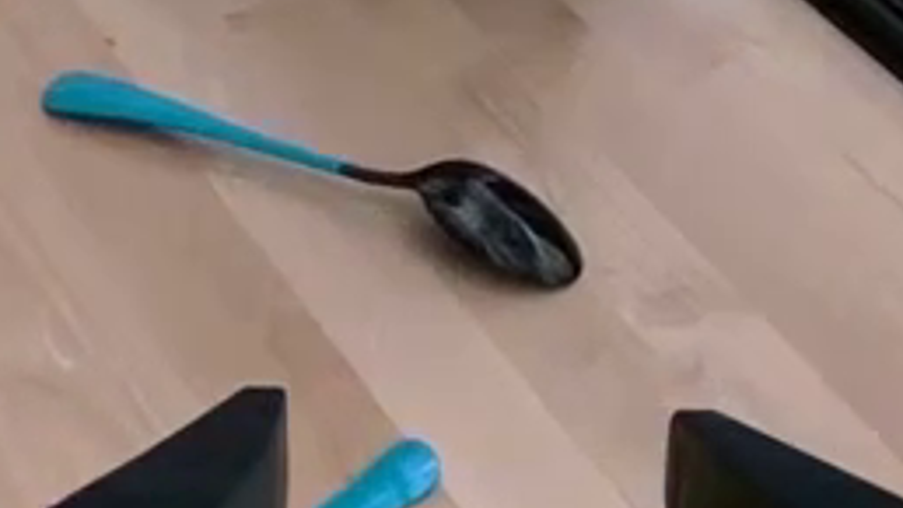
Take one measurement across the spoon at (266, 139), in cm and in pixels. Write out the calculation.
True size ≈ 18.8 cm
Edge pixels: (81, 73), (579, 251)
Size in pixels = √((579 - 81)² + (251 - 73)²) = 529 px
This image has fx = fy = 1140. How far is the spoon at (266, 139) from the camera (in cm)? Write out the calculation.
Depth = focal length · true size / size in pixels = 1140 · 18.8 / 529 = 40.5 cm
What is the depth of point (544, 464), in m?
0.35
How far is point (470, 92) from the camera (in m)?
0.45
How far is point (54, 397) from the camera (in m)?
0.34
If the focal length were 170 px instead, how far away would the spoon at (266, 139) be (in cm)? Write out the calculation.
Depth = focal length · true size / size in pixels = 170 · 18.8 / 529 = 6.0 cm
